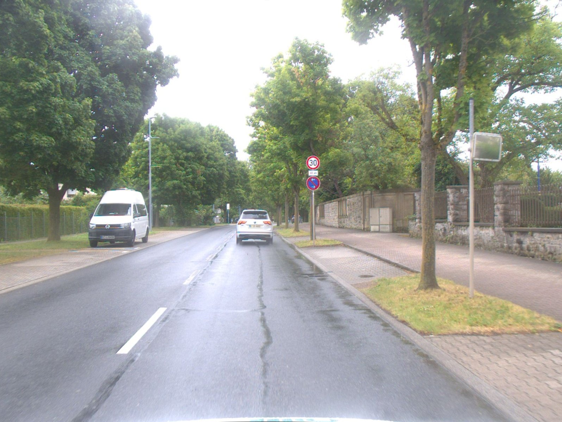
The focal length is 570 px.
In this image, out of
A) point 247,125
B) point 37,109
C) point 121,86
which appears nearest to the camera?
point 37,109

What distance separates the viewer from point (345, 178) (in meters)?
62.4

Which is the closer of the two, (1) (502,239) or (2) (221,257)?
(1) (502,239)

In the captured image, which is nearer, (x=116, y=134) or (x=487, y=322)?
(x=487, y=322)

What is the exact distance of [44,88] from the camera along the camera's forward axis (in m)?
16.9

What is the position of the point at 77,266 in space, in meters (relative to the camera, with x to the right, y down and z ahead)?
(-5.54, 1.43, 15.32)

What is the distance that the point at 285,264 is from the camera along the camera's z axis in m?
16.4

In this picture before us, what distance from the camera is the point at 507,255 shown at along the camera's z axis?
15512 mm

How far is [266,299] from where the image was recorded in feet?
33.0

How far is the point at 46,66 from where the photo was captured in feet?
59.0

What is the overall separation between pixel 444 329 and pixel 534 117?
64.2ft

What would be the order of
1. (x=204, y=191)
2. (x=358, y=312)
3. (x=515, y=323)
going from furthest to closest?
1. (x=204, y=191)
2. (x=358, y=312)
3. (x=515, y=323)

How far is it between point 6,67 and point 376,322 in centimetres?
1783

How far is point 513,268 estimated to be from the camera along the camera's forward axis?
12.7 metres

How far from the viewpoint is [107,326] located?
749cm

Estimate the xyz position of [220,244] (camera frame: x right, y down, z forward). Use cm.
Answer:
(-282, 148, 2646)

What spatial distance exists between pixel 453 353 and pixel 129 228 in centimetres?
1999

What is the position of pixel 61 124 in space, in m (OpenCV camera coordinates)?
(-6.87, -2.59, 17.56)

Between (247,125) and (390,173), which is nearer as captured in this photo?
(390,173)

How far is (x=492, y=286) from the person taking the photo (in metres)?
10.4

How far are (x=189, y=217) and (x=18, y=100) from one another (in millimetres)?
53188

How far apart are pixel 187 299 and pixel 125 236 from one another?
14.9 metres

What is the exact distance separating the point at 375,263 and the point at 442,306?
25.4ft
